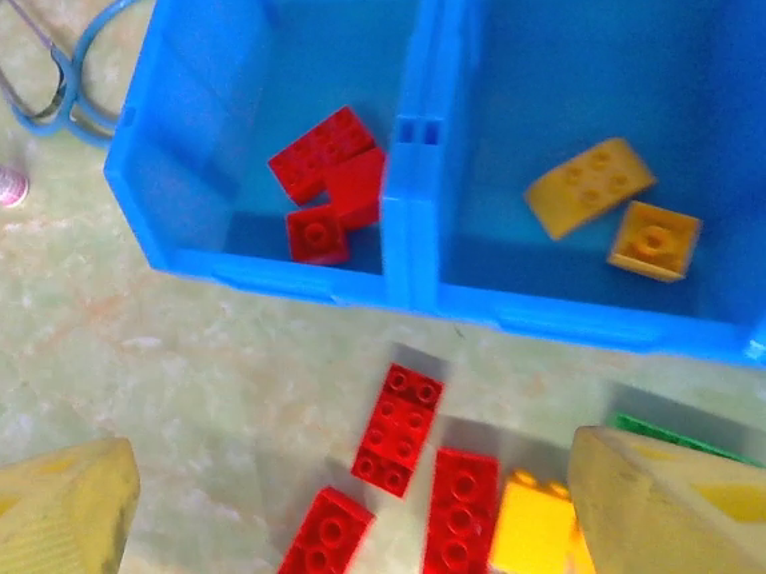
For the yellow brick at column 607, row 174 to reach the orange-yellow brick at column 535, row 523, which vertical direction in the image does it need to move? down
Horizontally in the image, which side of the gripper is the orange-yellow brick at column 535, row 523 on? right
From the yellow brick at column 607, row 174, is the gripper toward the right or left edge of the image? left
